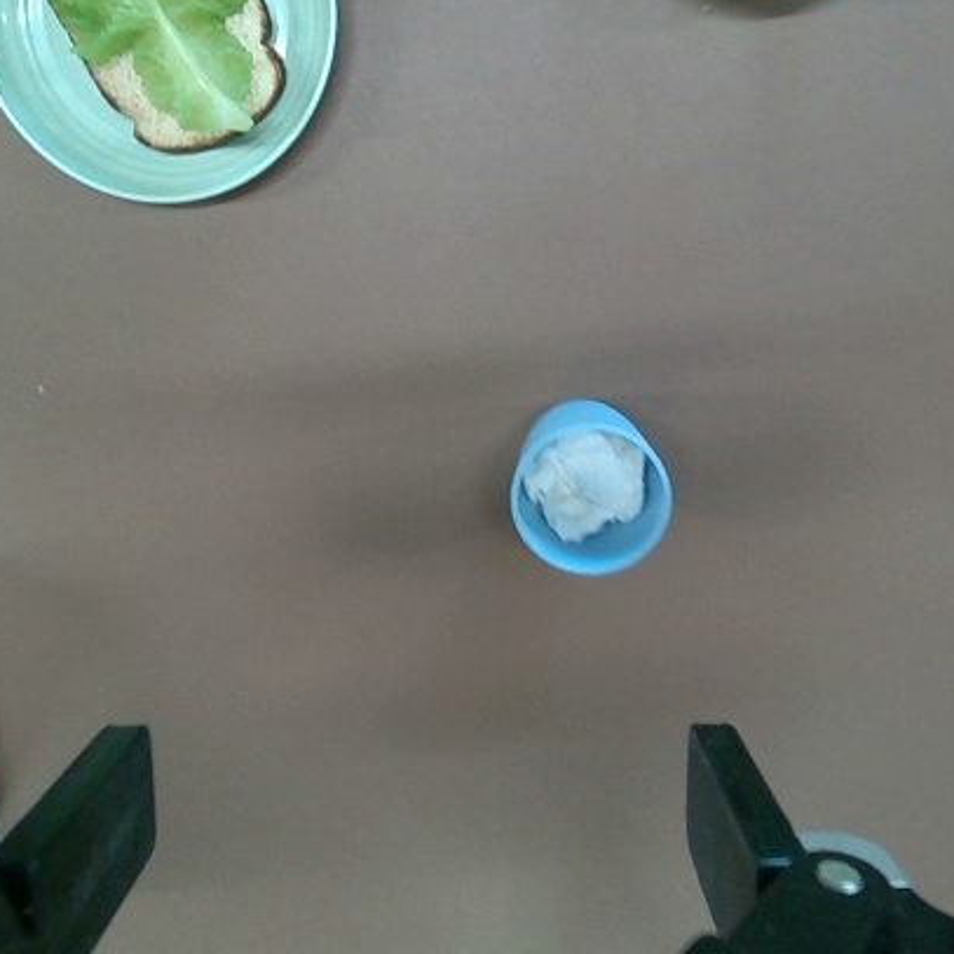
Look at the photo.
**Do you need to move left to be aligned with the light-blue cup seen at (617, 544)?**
no

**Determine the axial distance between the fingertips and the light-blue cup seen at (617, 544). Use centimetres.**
31.8 cm

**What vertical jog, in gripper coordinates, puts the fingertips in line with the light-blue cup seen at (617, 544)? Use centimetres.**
down by 4.2 cm

